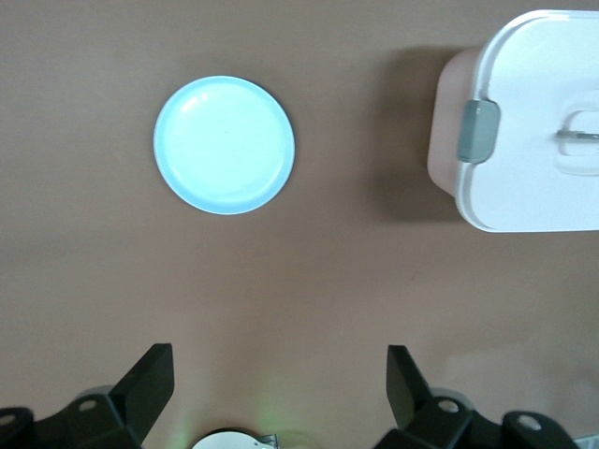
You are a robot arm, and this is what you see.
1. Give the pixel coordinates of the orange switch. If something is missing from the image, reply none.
none
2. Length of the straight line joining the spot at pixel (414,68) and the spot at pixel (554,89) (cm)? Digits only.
18
